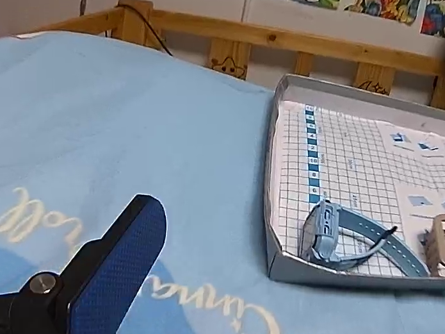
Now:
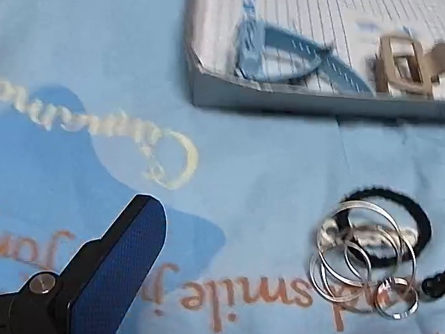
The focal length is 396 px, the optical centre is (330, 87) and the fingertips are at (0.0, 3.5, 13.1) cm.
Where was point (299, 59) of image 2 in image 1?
[365, 239]
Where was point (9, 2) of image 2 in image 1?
[87, 150]
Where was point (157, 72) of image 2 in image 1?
[235, 244]
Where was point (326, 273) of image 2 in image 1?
out of view
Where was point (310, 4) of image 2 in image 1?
[367, 178]
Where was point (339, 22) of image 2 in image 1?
[394, 197]
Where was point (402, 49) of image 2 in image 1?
out of view
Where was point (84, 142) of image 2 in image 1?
[176, 312]
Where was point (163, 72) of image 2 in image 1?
[240, 245]
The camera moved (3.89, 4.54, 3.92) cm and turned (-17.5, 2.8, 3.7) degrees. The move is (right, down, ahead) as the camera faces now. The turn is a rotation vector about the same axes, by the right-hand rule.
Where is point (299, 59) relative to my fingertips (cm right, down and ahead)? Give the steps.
Match in image 1: (365, 239)
Lens distortion: too large to triangulate
Depth by eye: about 28.4 cm
Right of the camera = (x - centre x) * depth / focal length = (299 - 330) * 28.4 / 396 = -2.2 cm
Down from the camera = (y - centre y) * depth / focal length = (59 - 87) * 28.4 / 396 = -2.0 cm
From the fingertips = (right, down, depth) - fingertips = (-2.2, -2.0, 28.4) - (0.0, 3.5, 13.1) = (-2.2, -5.5, 15.3) cm
If I closed now, would that point be between the fingertips? no
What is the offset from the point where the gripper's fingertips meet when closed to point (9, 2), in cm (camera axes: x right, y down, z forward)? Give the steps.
Match in image 1: (87, 150)
Lens distortion: too large to triangulate
Depth by eye: about 19.8 cm
Right of the camera: about -21.8 cm
Down from the camera: about -5.8 cm
From the fingertips = (right, down, depth) - fingertips = (-21.8, -5.8, 19.8) - (0.0, 3.5, 13.1) = (-21.8, -9.3, 6.7) cm
If I closed now, would that point be between the fingertips? no
